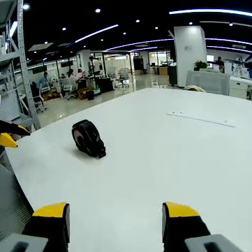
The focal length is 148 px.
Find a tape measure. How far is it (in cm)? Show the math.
Pixel: (88, 137)
Endpoints: (79, 121), (96, 157)
Size in the image = √((96 - 79)² + (157 - 121)²) = 40 px
Real size ≈ 10.2 cm
Distance from the camera = focal length × real size / size in the image = 148 × 10.2 / 40 = 37.7 cm
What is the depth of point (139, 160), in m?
0.341
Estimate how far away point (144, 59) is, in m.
5.161
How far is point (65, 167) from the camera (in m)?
0.351
